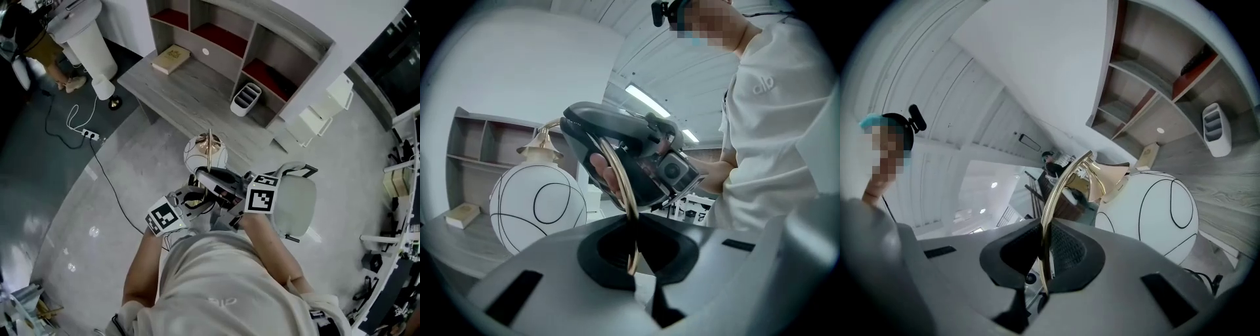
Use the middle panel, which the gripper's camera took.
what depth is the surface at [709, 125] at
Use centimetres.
313.7 cm

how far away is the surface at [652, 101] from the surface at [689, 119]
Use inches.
82.9 in

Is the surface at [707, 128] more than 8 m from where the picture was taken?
no

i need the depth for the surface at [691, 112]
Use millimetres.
2700 mm

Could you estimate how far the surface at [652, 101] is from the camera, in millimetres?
1927 mm

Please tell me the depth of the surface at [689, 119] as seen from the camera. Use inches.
123.5 in

